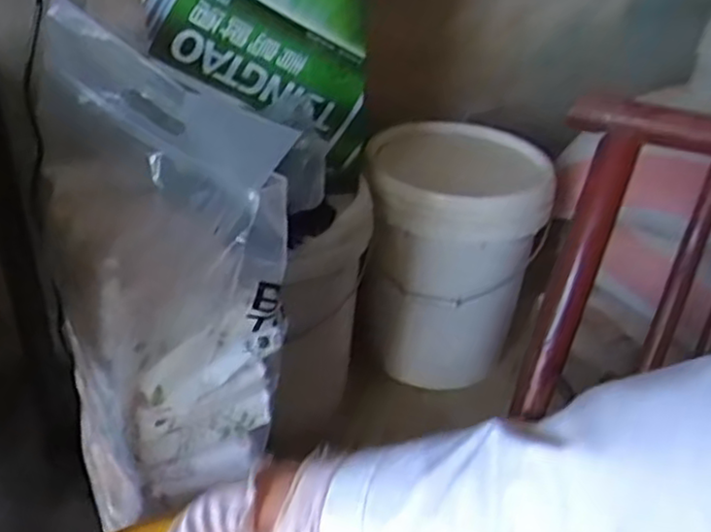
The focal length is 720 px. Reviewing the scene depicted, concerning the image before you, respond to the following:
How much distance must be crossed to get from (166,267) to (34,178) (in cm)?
25.7

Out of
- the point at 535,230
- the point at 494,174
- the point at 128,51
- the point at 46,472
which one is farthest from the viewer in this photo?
the point at 494,174

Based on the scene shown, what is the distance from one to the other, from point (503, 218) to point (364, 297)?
0.30m

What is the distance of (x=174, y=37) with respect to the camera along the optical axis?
2.940ft

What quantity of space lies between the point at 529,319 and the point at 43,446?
88.7 cm

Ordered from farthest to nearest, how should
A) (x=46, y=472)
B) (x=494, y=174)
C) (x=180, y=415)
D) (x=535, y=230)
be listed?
(x=494, y=174)
(x=535, y=230)
(x=46, y=472)
(x=180, y=415)

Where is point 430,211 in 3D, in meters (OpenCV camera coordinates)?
(0.111, -0.081, 1.059)

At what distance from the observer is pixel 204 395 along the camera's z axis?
0.67 metres

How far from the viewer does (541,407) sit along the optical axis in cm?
66.9

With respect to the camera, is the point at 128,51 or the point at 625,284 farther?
the point at 625,284

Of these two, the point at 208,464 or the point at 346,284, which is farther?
the point at 346,284

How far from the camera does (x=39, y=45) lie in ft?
2.50

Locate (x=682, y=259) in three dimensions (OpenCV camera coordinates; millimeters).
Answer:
(292, -6, 641)

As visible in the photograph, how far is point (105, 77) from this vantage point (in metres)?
0.73

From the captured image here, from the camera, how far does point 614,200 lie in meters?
0.64

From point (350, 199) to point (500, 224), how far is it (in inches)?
8.87

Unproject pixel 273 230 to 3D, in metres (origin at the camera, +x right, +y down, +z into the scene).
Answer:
(-0.069, -0.030, 0.601)

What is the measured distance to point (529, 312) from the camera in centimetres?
140.0

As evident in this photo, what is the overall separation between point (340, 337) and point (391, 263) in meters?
0.14

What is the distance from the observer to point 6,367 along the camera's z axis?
47.53 inches

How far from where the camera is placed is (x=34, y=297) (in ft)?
3.08

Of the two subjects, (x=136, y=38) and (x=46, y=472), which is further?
(x=136, y=38)

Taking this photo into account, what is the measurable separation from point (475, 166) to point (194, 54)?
23.88 inches
